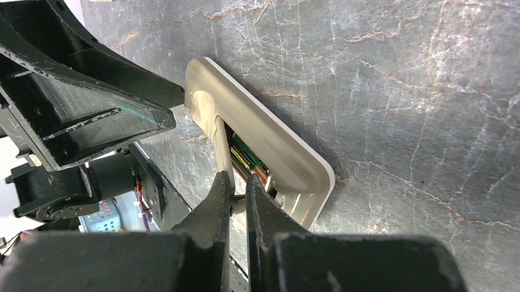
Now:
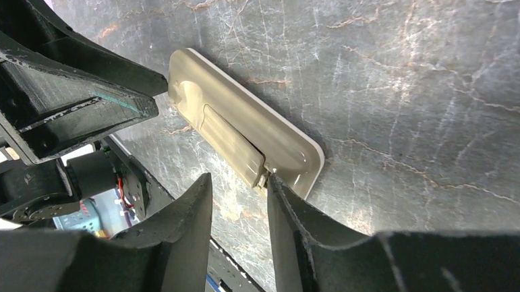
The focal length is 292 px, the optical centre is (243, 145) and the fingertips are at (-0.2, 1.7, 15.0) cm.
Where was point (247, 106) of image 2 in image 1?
[257, 120]
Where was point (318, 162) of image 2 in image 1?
[327, 182]
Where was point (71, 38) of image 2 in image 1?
[96, 49]
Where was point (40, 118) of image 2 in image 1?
[63, 127]
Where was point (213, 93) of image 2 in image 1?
[225, 104]
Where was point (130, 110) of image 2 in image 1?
[148, 122]
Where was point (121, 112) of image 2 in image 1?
[139, 123]
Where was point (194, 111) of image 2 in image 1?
[207, 121]
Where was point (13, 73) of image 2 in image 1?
[39, 84]
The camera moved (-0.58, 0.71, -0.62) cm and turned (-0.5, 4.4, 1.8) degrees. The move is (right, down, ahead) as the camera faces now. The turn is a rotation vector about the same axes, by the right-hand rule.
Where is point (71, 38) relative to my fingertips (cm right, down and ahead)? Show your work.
Match in image 1: (96, 49)
Lens distortion: small
Without the rotation = (96, 49) rotated by (0.5, -4.4, -1.8) degrees = (63, 47)
Parallax in y = 47 - 38 = 9 px, too small to triangulate
Depth by eye ≈ 20.7 cm
Right of the camera ≈ -12.3 cm
Down from the camera ≈ -7.7 cm
From the fingertips = (right, down, depth) - fingertips = (-12.3, -7.7, 20.7) - (-0.2, 1.7, 15.0) = (-12.1, -9.4, 5.7) cm
Would the fingertips close on that exact spot? no
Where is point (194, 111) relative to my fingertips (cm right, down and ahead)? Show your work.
Match in image 1: (207, 121)
Lens distortion: small
Without the rotation = (207, 121) rotated by (0.5, -4.4, -1.8) degrees = (183, 120)
Parallax in x = 183 - 194 = -11 px
Pixels from centre = 183 - 243 = -60 px
Depth = (focal length × move right - pixels from centre × move ahead) / parallax = (292 × (-0.58) - (-60) × (-0.62)) / (-11) = (-169.36 - 37.2) / (-11) = -206.56 / (-11) = 18.8 cm
Right of the camera = (x - centre x) × depth / focal length = (194 - 243) × 18.8 / 292 = -3.2 cm
Down from the camera = (y - centre y) × depth / focal length = (111 - 145) × 18.8 / 292 = -2.2 cm
From the fingertips = (right, down, depth) - fingertips = (-3.2, -2.2, 18.8) - (-0.2, 1.7, 15.0) = (-3.0, -3.9, 3.8) cm
Would the fingertips close on that exact spot? no
